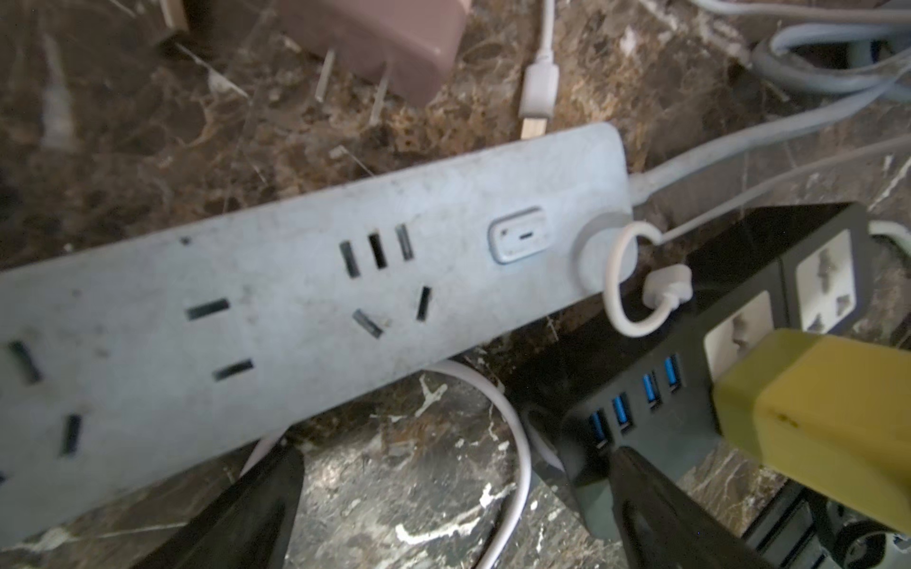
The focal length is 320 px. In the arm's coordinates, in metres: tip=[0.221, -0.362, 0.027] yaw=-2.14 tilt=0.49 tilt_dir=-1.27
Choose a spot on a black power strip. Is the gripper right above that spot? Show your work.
Black power strip: at (618, 390)
Where the gripper would land: (435, 432)
Offset right in the image ≈ 0.049 m
Offset up in the image ≈ 0.020 m
Image right, in the arm's axes = (cos(yaw), sin(yaw)) = (cos(-2.14), sin(-2.14)) = (-0.539, -0.842)
Image up, in the arm's axes = (-sin(yaw), cos(yaw)) = (0.842, -0.539)
Move = offset right × image right + offset up × image up = 0.049 × (-0.539, -0.842) + 0.020 × (0.842, -0.539) = (-0.010, -0.052) m
New position = tip + move = (0.221, -0.362) + (-0.010, -0.052) = (0.211, -0.414) m
Length of the move = √((-0.010)² + (-0.052)²) = 0.053 m
Lined up (within 0.02 m)? 0.053 ≥ 0.02, so no
